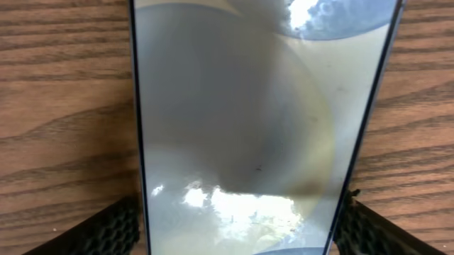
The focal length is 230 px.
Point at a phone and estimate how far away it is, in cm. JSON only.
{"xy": [257, 70], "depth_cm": 7.0}
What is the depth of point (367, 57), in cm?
6.9
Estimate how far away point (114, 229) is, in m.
0.08
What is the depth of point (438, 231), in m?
0.10
